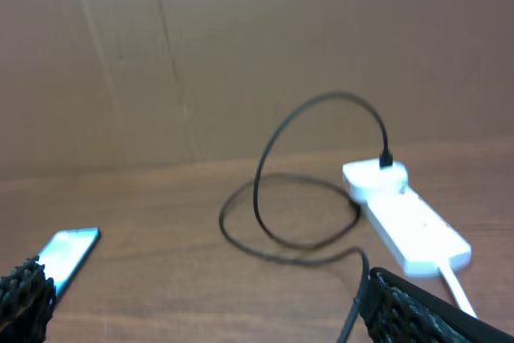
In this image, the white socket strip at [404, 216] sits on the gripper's right.
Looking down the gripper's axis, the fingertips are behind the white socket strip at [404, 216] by 0.22 meters.
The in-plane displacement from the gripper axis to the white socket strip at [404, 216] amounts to 0.21 meters right and 0.12 meters down.
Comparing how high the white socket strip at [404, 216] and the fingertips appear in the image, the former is higher.
